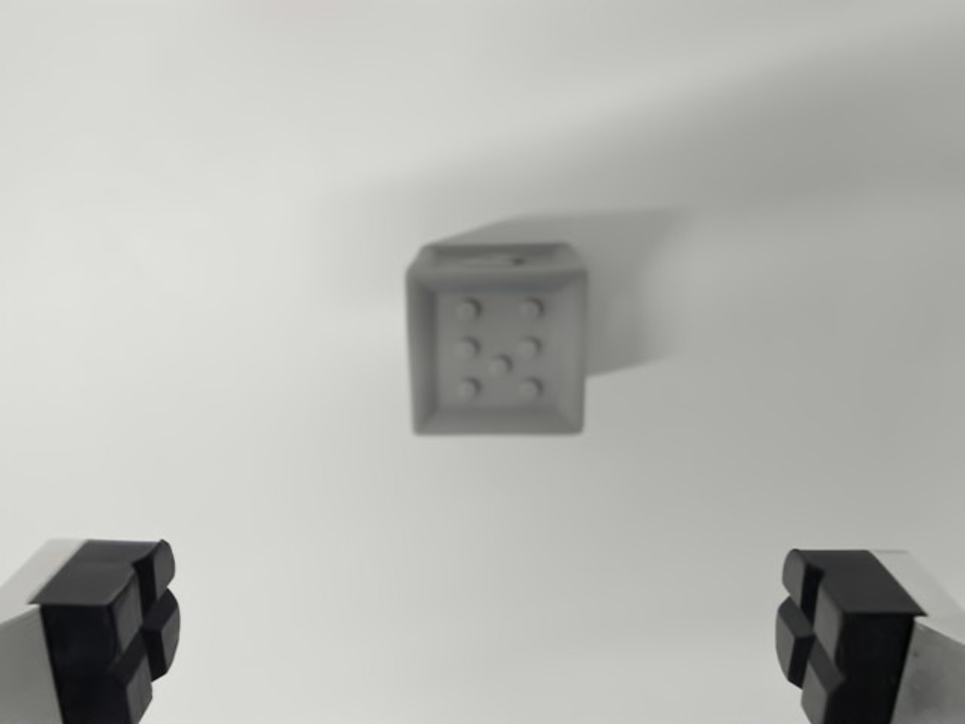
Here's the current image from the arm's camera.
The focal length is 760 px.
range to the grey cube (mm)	231
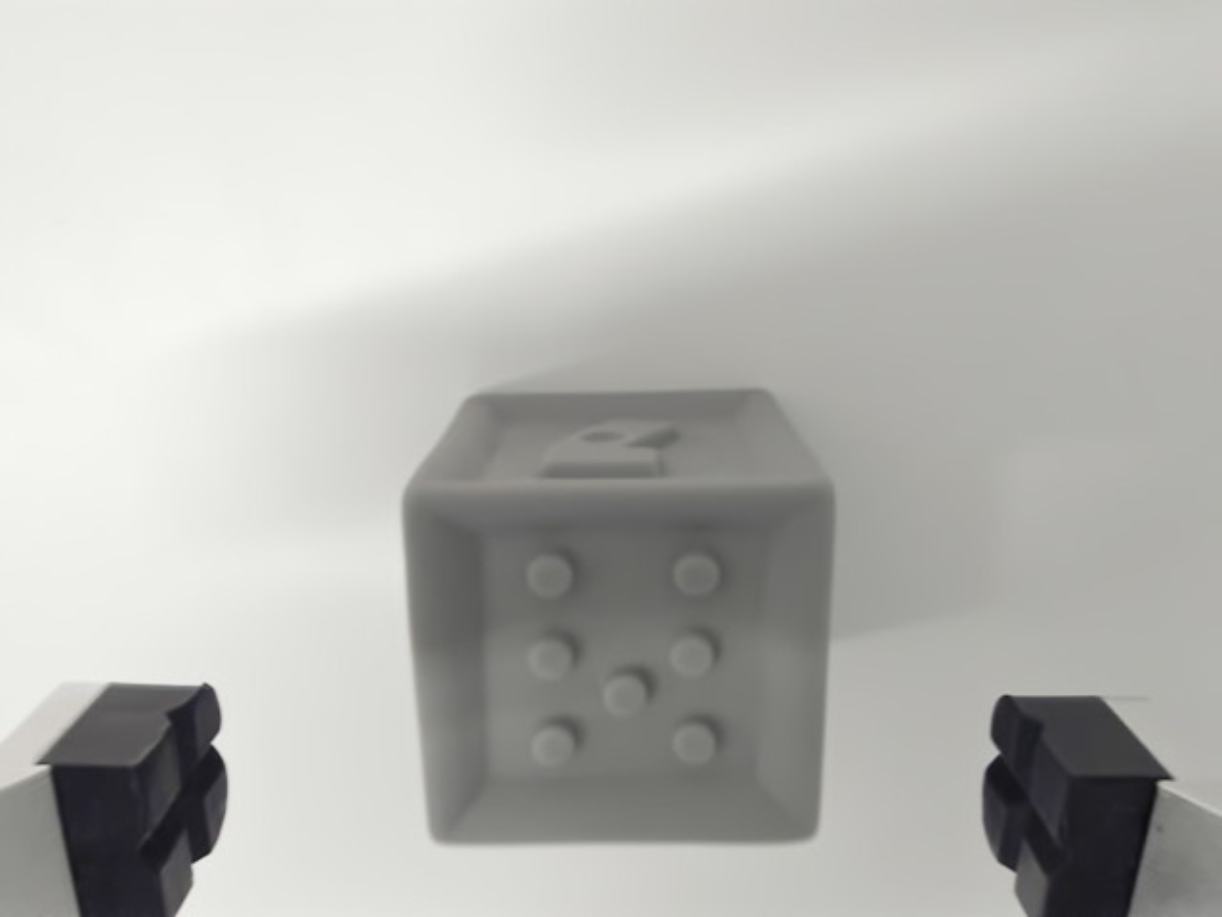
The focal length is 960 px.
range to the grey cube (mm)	124
